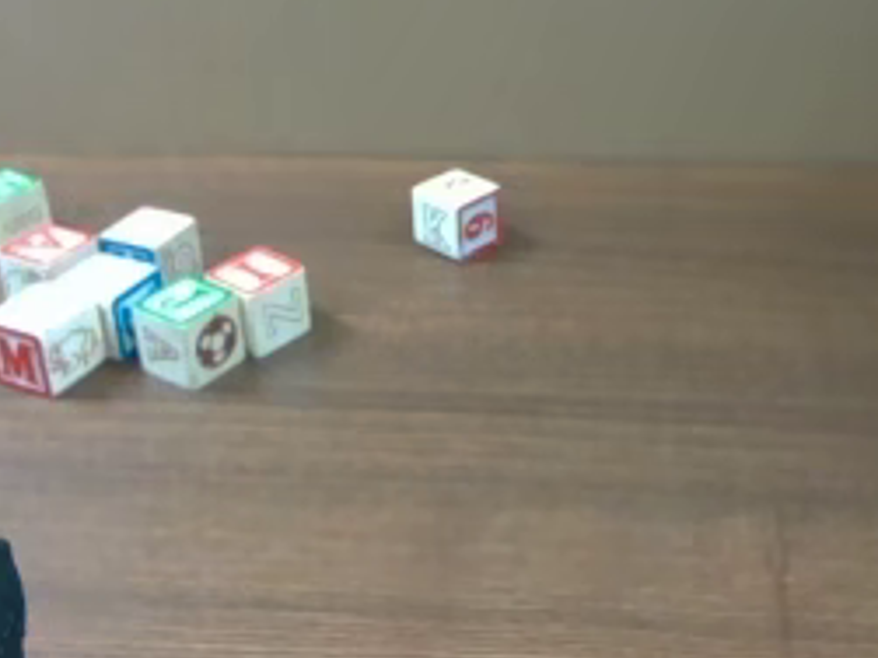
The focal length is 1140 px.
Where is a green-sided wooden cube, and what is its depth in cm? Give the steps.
Pixel: (187, 313)
Edges: (180, 283), (201, 386)
Apparent size = sqrt((201 - 180)**2 + (386 - 283)**2) = 105 px
True size ~ 4.0 cm
Distance = focal length * true size / apparent size = 1140 * 4.0 / 105 = 43.4 cm
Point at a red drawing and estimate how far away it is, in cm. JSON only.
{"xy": [15, 355], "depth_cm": 42.8}
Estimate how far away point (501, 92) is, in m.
0.628
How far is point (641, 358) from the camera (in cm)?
45.6
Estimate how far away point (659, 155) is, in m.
0.640
